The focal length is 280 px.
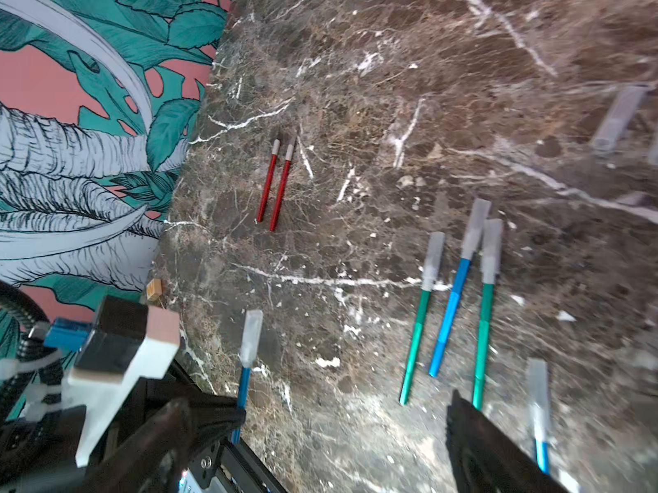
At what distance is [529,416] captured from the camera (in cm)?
19.9

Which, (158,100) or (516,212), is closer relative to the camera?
(516,212)

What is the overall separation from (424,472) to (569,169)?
247 millimetres

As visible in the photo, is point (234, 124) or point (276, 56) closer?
point (276, 56)

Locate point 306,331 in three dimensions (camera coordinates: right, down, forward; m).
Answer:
(-0.026, 0.092, 0.317)

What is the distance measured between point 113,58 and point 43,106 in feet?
0.464

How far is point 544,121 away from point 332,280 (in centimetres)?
22.6

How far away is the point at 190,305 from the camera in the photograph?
1.498 ft

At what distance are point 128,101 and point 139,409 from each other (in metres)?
0.558

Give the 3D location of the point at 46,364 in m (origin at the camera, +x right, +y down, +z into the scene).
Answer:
(-0.155, 0.061, 0.142)

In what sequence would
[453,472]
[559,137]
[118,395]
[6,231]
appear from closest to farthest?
[453,472] < [118,395] < [559,137] < [6,231]

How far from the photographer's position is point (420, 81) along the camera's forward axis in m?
0.300

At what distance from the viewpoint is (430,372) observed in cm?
23.4

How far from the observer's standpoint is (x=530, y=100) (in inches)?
9.46

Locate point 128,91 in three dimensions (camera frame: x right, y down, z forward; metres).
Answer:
(-0.386, -0.277, 0.517)

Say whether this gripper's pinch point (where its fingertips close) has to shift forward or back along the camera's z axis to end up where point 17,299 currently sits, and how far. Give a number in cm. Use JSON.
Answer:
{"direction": "forward", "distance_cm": 3.7}

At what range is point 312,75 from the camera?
398 millimetres

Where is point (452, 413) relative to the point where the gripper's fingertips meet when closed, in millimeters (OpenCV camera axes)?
(46, 0, 1)

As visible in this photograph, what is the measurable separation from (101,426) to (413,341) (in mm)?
233

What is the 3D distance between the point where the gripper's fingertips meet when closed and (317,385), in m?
0.220

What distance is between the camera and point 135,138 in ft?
1.775

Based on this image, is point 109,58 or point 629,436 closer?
point 629,436

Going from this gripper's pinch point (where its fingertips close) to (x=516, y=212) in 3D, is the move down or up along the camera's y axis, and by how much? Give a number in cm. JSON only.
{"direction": "up", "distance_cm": 7.8}

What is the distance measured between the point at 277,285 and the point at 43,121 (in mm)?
475

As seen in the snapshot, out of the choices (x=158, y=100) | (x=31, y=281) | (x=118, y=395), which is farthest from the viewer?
(x=158, y=100)

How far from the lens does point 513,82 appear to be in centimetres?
25.0

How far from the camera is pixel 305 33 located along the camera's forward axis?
423mm
